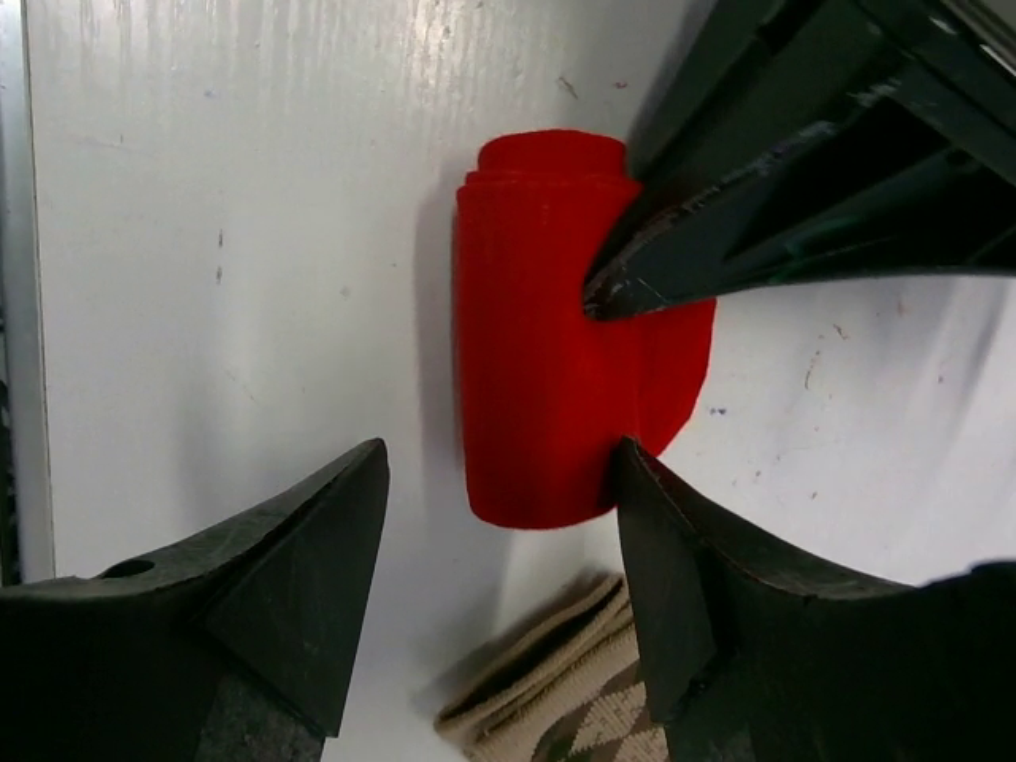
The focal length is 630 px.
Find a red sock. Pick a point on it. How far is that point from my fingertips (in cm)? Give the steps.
Where the fingertips would meet: pixel (498, 455), depth ≈ 14.9 cm
Red sock: pixel (548, 381), depth ≈ 14.0 cm
Ahead = object depth − fingertip depth = 14.0 − 14.9 = -0.9 cm
Right of the fingertips ≈ 1.1 cm
Down from the fingertips ≈ -1.8 cm
Distance = √(ahead² + right² + down²) = √((-0.9)² + 1.1² + (-1.8)²) = 2.3 cm
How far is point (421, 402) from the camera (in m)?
0.165
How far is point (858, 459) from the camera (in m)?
0.233
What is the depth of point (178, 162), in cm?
13.0
